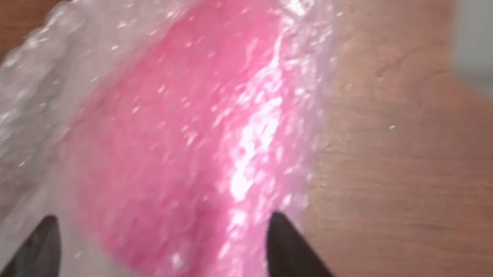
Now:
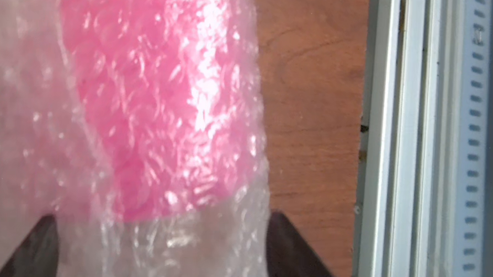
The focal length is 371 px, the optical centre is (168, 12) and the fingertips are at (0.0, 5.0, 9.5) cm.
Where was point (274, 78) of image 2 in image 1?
[408, 97]
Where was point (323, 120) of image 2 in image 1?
[481, 148]
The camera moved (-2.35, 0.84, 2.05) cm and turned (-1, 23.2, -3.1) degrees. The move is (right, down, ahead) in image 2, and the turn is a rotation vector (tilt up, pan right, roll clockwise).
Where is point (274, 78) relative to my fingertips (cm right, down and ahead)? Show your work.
Same point in image 1: (408, 97)
Lens distortion: small
Without the rotation = (408, 97) rotated by (1, -23.2, 3.1) degrees = (227, 85)
Parallax in x = 227 - 274 = -47 px
Pixels from centre = 227 - 168 = 59 px
Depth = (focal length * move right - pixels from centre * move ahead) / parallax = (371 * (-2.35) - 59 * 2.05) / (-47) = (-871.85 - 120.95) / (-47) = -992.8 / (-47) = 21.1 cm
Right of the camera ~ 6.0 cm
Down from the camera ~ 3.5 cm
Offset = (right, down, depth) - fingertips = (6.0, 3.5, 21.1) - (0.0, 5.0, 9.5) = (6.0, -1.5, 11.6) cm
Is that point where the fingertips would close? no
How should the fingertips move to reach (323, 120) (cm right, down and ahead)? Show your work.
Same point in image 1: (481, 148)
Lens distortion: small
Without the rotation = (481, 148) rotated by (1, -23.2, 3.1) degrees = (275, 124)
Parallax in x = 275 - 323 = -48 px
Pixels from centre = 275 - 168 = 107 px
Depth = (focal length * move right - pixels from centre * move ahead) / parallax = (371 * (-2.35) - 107 * 2.05) / (-48) = (-871.85 - 219.35) / (-48) = -1091.2 / (-48) = 22.7 cm
Right of the camera ~ 9.5 cm
Down from the camera ~ 6.2 cm
Offset = (right, down, depth) - fingertips = (9.5, 6.2, 22.7) - (0.0, 5.0, 9.5) = (9.5, 1.2, 13.2) cm
Is that point where the fingertips would close? no
